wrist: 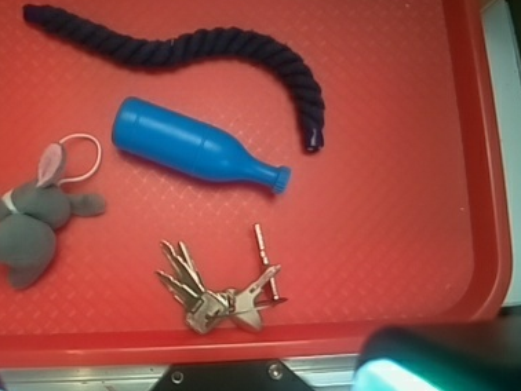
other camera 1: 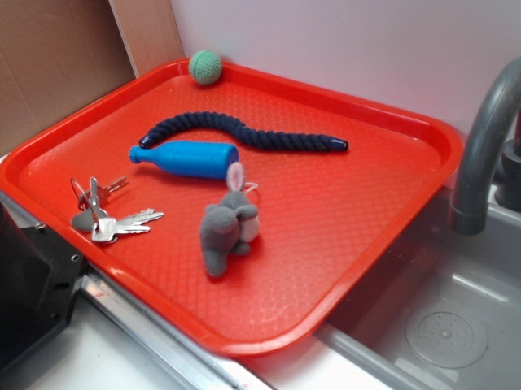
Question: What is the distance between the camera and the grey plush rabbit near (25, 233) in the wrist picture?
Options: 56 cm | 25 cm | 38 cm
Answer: 25 cm

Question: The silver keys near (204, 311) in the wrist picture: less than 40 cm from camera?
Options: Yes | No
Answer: Yes

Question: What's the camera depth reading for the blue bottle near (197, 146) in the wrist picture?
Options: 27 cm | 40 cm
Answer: 27 cm

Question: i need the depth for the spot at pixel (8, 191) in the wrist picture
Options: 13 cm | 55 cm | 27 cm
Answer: 27 cm

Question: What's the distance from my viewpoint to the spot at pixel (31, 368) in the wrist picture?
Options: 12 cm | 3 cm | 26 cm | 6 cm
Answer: 26 cm

